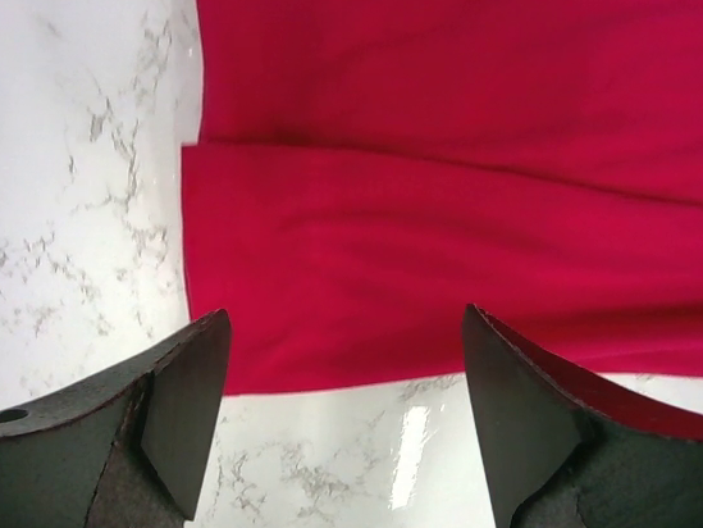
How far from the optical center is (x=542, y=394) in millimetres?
88

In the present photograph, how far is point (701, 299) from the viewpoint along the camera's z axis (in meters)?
0.256

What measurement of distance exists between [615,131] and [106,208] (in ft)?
0.762

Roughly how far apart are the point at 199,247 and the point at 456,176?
12.2cm

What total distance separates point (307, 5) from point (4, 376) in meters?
0.239

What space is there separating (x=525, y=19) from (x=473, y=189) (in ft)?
0.237

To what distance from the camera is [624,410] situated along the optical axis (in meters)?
0.076

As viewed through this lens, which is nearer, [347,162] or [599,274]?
[347,162]

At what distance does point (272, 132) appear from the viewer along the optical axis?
0.215m

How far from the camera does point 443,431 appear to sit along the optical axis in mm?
292

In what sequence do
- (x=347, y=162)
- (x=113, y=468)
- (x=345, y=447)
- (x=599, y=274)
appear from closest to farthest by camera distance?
1. (x=113, y=468)
2. (x=347, y=162)
3. (x=599, y=274)
4. (x=345, y=447)

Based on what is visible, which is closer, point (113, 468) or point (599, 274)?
point (113, 468)

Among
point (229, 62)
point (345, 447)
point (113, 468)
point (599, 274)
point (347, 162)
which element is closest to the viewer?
point (113, 468)

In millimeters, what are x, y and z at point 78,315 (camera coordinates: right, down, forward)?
(-136, 26, 249)

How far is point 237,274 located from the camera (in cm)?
23.9

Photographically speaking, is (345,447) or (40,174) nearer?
(40,174)

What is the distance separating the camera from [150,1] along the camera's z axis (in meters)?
0.195

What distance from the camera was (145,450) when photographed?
0.289 feet

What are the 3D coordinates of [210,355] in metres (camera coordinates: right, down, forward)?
(-0.036, 0.023, 0.128)

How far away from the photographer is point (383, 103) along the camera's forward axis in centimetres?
21.4

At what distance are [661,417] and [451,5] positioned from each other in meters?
0.179

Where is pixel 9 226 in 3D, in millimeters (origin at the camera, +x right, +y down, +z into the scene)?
(-158, -17, 228)

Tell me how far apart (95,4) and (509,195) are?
191 mm
